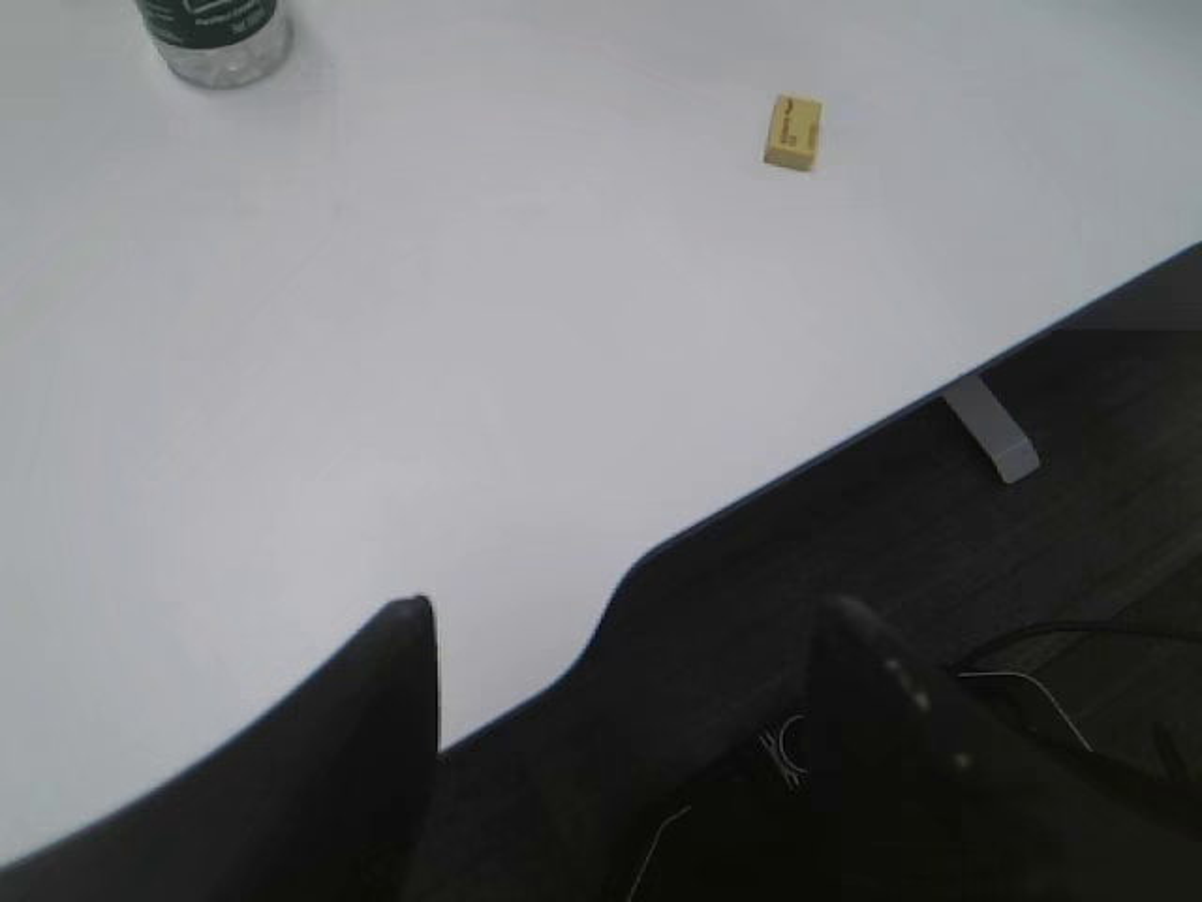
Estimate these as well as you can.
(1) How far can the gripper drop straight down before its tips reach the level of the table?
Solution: 20.4cm.
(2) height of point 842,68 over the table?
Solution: 0.0cm.
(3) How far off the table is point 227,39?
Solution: 2.9cm.
